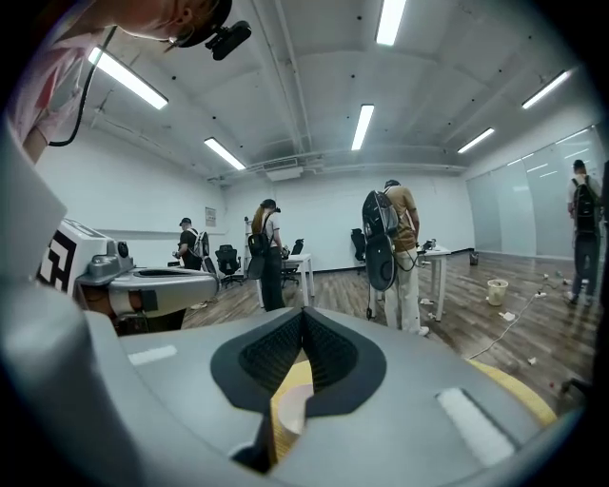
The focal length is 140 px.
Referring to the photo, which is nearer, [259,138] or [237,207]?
[259,138]

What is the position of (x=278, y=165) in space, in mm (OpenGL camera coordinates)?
(-661, 1830, -3309)

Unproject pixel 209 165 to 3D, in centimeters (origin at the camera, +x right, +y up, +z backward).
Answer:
(-253.7, 196.9, -318.3)

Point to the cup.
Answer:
(290, 404)

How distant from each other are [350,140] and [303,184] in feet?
5.78

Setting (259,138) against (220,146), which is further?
(259,138)

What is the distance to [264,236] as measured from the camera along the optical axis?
1.56 m

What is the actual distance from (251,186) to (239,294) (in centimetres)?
311.4

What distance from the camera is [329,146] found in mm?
3478

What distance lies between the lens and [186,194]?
285.4cm

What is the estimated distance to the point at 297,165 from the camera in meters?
3.27

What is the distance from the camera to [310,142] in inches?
121.78

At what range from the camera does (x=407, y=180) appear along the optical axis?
11.178 ft

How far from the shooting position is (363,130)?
2.01 meters

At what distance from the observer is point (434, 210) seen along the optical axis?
327.5 cm

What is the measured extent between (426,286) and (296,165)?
3.69m

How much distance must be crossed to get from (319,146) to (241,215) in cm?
301.4

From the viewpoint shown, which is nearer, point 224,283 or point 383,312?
point 383,312
